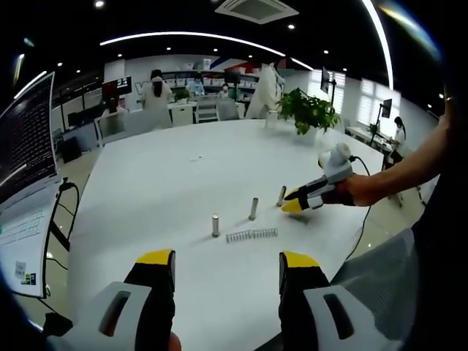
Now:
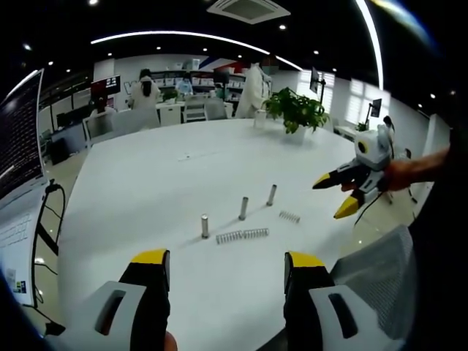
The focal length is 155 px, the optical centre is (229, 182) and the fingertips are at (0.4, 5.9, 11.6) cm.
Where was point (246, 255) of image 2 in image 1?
[254, 254]
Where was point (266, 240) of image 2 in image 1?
[275, 241]
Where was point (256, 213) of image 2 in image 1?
[266, 214]
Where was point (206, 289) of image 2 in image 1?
[214, 287]
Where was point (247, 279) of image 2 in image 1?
[254, 278]
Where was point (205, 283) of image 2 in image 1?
[213, 280]
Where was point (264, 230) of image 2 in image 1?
[273, 231]
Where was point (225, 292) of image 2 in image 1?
[232, 289]
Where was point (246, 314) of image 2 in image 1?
[250, 313]
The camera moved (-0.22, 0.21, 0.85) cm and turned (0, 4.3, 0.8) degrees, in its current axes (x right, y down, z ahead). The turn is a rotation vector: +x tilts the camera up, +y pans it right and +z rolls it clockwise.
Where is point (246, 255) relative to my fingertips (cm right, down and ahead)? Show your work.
In image 1: (254, 254)
Lens distortion: small
With the camera's turn undone = (254, 254) rotated by (0, -4.3, -0.8) degrees = (243, 253)
Shift in x = 243 - 246 = -3 px, too small to triangulate
Depth by eye ≈ 26.2 cm
Right of the camera ≈ 3.0 cm
Down from the camera ≈ 13.5 cm
Offset = (right, down, depth) - fingertips = (3.0, 13.5, 26.2) - (0.4, 5.9, 11.6) = (2.6, 7.6, 14.6) cm
Between the fingers? no
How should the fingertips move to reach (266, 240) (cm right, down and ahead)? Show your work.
In image 1: (275, 241)
Lens distortion: small
With the camera's turn undone = (275, 241) rotated by (0, -4.3, -0.8) degrees = (263, 239)
Shift in x = 263 - 266 = -3 px, too small to triangulate
Depth by eye ≈ 29.1 cm
Right of the camera ≈ 7.4 cm
Down from the camera ≈ 11.8 cm
Offset = (right, down, depth) - fingertips = (7.4, 11.8, 29.1) - (0.4, 5.9, 11.6) = (7.0, 5.9, 17.5) cm
Between the fingers? no
